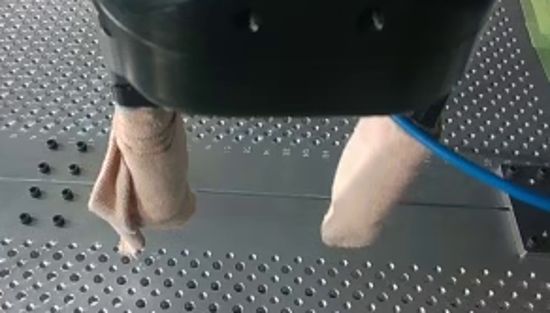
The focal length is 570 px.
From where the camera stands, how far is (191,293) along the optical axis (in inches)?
18.61

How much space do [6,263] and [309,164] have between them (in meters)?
0.294

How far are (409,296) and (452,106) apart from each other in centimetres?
24.2

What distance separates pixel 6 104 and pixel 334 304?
0.400 meters

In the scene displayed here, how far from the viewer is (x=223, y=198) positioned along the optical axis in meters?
0.538

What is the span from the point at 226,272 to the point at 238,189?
89 mm

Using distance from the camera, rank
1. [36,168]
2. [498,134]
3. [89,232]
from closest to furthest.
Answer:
[89,232] < [36,168] < [498,134]

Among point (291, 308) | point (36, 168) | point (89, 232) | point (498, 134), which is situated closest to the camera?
point (291, 308)

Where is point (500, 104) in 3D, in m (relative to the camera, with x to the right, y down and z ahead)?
(0.242, -0.056, 0.642)

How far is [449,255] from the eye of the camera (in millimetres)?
515

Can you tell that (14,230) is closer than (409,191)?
Yes

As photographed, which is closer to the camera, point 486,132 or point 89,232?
point 89,232

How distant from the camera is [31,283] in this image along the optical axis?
18.39 inches

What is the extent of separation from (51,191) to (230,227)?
175 mm

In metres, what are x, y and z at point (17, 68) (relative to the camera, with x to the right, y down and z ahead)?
(-0.292, -0.100, 0.635)

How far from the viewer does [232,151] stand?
576 millimetres

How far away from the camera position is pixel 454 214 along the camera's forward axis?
0.545 meters

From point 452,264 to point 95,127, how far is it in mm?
371

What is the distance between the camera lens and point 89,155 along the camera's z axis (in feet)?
1.838

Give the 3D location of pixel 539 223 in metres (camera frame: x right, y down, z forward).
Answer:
(0.239, 0.061, 0.538)

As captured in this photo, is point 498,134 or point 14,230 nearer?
point 14,230

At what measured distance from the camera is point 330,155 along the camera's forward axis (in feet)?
1.905

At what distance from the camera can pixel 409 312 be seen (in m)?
0.477
